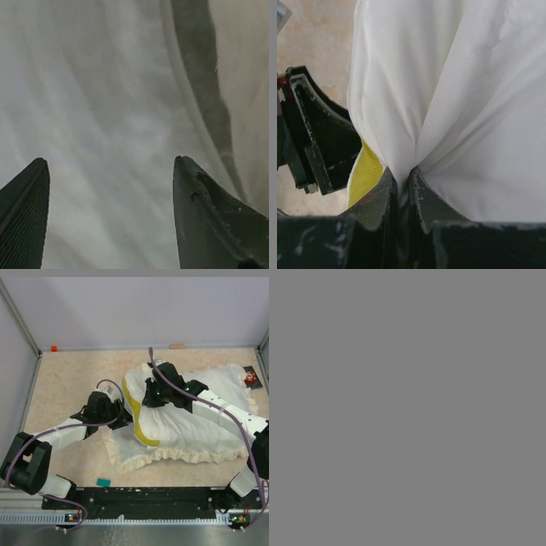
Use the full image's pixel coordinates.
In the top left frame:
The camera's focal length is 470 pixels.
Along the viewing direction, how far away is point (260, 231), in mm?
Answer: 90 millimeters, roughly.
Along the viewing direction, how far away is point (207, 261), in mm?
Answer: 92 millimeters, roughly.
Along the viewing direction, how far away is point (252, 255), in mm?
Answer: 76 millimeters, roughly.
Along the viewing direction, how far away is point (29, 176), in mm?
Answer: 123 millimeters, roughly.
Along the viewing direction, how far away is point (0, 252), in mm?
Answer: 80 millimeters, roughly.
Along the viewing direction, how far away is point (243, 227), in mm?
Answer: 91 millimeters, roughly.
